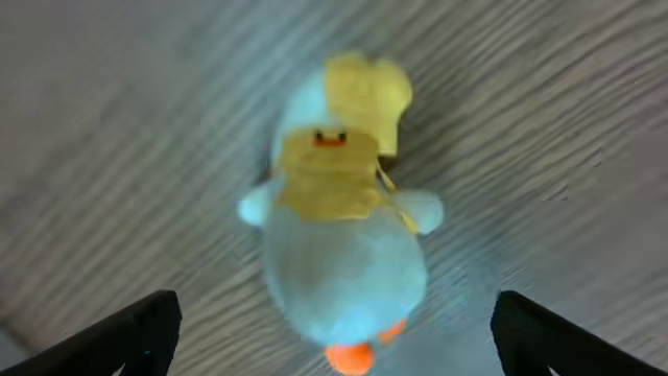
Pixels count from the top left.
remaining stroke from fingertips to the duck near column 339, row 224 ... 4.6cm
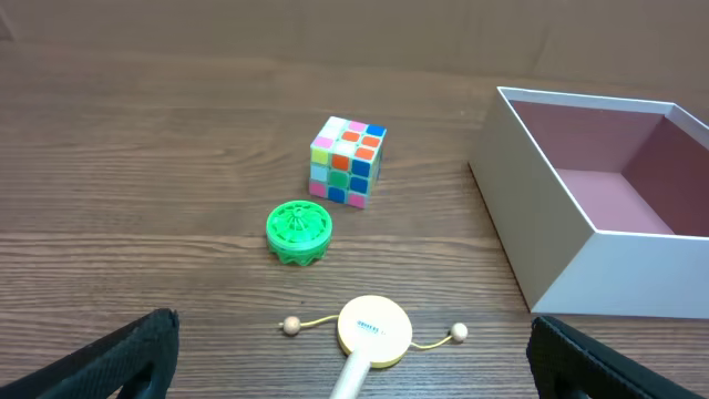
remaining stroke from fingertips to the green ridged disc near column 298, row 231 ... 16.9cm
